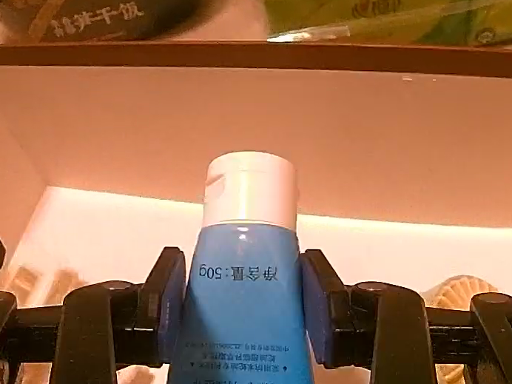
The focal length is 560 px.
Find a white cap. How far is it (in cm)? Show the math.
Location: (249, 186)
Edges: (205, 188), (296, 192)
Apparent size = sqrt((296 - 205)**2 + (192 - 188)**2) = 91 px
True size ~ 2.4 cm
Depth = focal length * true size / apparent size = 560 * 2.4 / 91 = 14.8 cm
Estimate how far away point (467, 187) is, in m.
0.238
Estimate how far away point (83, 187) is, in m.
0.326
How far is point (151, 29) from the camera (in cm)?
43.0
